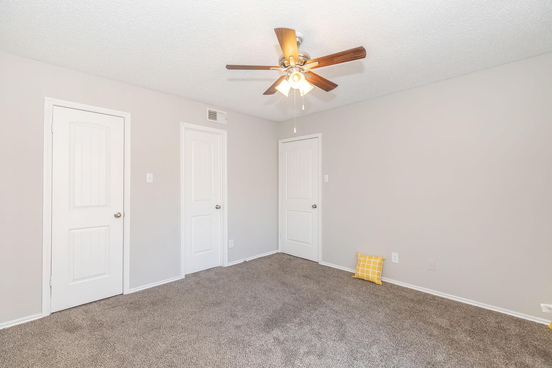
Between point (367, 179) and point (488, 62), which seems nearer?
point (488, 62)

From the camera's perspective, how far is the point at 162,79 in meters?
2.82

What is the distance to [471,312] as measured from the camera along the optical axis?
244 cm

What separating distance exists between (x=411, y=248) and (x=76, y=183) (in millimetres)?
3840

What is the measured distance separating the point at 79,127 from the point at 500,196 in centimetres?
433

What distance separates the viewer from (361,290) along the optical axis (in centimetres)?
299

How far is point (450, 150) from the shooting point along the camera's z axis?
2.78 metres

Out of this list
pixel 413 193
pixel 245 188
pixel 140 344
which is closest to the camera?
pixel 140 344

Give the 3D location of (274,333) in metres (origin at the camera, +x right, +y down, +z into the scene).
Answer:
(-0.01, 1.28, 2.13)

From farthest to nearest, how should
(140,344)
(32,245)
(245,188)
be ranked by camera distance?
(245,188) > (32,245) > (140,344)

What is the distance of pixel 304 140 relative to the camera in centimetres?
425

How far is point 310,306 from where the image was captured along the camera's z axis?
8.54 ft

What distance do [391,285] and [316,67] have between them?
2.73 metres

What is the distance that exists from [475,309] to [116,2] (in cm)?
401

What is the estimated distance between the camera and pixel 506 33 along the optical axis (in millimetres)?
1963

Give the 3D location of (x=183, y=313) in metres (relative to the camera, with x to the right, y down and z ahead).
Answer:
(-0.92, 1.28, 2.47)

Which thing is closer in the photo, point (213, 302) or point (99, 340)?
point (99, 340)

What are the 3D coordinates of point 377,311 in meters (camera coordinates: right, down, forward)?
(1.01, 1.27, 2.48)

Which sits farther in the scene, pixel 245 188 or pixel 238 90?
pixel 245 188

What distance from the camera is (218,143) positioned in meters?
3.82

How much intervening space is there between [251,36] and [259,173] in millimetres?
2577

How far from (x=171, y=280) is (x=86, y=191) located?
4.89 ft

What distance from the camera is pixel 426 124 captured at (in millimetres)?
2957
